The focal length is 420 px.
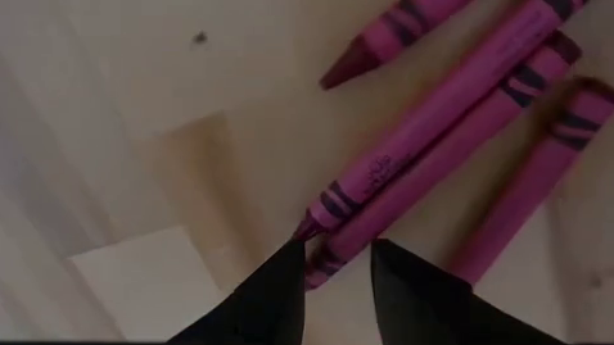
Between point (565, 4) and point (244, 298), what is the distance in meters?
0.081

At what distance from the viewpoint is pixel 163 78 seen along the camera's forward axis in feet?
0.326

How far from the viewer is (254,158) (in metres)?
0.105

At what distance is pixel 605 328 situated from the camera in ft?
0.375

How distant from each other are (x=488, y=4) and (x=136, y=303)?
0.415 feet

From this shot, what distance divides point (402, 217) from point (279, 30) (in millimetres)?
55

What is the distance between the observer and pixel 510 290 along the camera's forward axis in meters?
0.113

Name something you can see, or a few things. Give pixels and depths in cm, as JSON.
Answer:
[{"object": "maroon crayon", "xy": [447, 114], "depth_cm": 9.0}]

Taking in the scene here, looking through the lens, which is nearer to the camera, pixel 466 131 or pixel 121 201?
pixel 466 131

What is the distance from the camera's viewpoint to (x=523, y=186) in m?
0.096

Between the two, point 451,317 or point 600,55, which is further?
point 600,55

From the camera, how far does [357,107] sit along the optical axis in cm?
9.7

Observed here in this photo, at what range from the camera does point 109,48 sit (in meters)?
0.098

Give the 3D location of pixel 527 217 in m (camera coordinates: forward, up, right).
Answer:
(0.099, -0.011, 0.053)

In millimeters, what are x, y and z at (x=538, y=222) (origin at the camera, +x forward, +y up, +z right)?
(103, -13, 58)

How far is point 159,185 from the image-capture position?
0.111 m

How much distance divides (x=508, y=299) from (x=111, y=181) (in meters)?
0.114

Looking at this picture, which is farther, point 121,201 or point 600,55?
point 121,201
